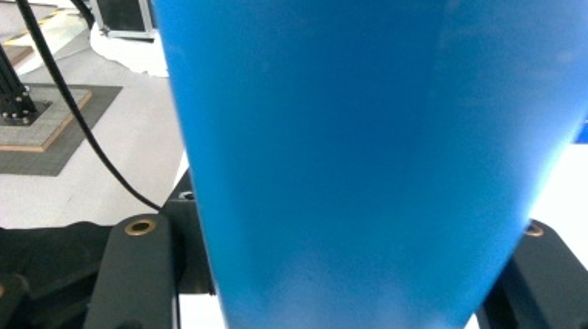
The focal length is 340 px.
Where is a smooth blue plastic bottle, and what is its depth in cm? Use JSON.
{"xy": [385, 88], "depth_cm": 3.9}
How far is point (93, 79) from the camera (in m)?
1.742
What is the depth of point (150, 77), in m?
1.772
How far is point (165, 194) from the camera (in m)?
1.164
